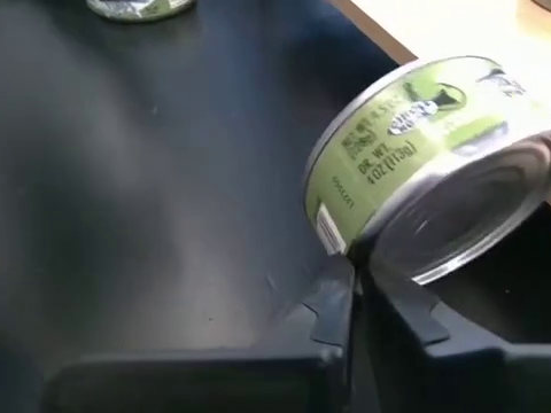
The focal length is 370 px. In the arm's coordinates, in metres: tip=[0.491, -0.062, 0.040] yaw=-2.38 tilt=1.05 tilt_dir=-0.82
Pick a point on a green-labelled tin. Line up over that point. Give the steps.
Green-labelled tin: at (434, 162)
Going straight down, the gripper lands at: (361, 271)
Gap right in the picture ≈ 0.016 m
Gap up in the picture ≈ 0.010 m
Picture right, in the arm's axes = (cos(yaw), sin(yaw)) = (cos(-2.38), sin(-2.38)) = (-0.724, -0.690)
Picture up, in the arm's axes = (-sin(yaw), cos(yaw)) = (0.690, -0.724)
Move = gap right × picture right + gap up × picture up = 0.016 × (-0.724, -0.690) + 0.010 × (0.690, -0.724) = (-0.005, -0.018) m
New position = tip + move = (0.491, -0.062) + (-0.005, -0.018) = (0.486, -0.080) m
Distance to move = √((-0.005)² + (-0.018)²) = 0.019 m
Already lined up (within 0.02 m)? 0.019 < 0.02, so yes
